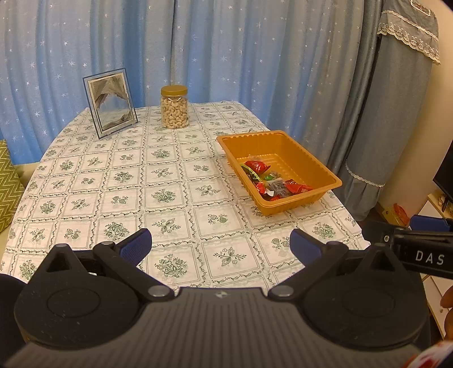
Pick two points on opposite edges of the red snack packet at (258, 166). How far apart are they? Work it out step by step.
True span ≈ 4.4 cm
Endpoints: (250, 160), (265, 171)
Span in pixels = sqrt((265 - 250)^2 + (171 - 160)^2) = 19 px
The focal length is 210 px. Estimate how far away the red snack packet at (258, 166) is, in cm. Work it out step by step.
Depth = focal length * true span / span in pixels = 210 * 4.4 / 19 = 48.6 cm
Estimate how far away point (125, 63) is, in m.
0.80
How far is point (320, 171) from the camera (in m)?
0.46
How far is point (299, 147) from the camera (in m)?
0.53
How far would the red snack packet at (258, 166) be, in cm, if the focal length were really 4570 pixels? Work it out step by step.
Depth = focal length * true span / span in pixels = 4570 * 4.4 / 19 = 1058.3 cm
